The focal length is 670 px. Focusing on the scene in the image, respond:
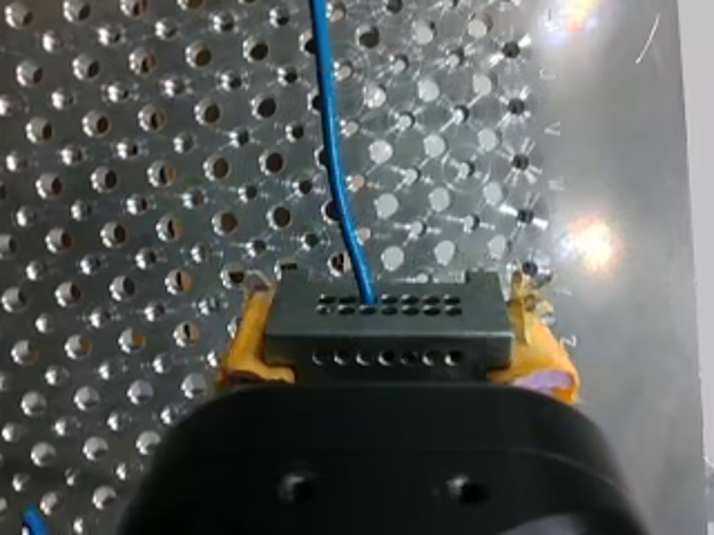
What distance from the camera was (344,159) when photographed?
0.252m

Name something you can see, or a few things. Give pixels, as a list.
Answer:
- connector (384, 331)

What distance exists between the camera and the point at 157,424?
10.29 inches

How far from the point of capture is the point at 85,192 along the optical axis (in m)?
0.255

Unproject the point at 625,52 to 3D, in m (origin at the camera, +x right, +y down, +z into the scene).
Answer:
(0.100, -0.080, 0.246)

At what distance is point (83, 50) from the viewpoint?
9.86 inches

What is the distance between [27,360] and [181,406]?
0.198ft

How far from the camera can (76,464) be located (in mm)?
263

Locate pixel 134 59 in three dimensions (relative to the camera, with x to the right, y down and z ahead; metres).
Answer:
(-0.081, -0.076, 0.250)

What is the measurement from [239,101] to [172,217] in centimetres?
5.0

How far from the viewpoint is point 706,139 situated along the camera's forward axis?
0.265 m

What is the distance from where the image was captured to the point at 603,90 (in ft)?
0.812

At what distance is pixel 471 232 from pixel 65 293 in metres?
0.155

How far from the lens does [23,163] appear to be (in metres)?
0.254

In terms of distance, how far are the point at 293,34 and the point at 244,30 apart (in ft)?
0.059
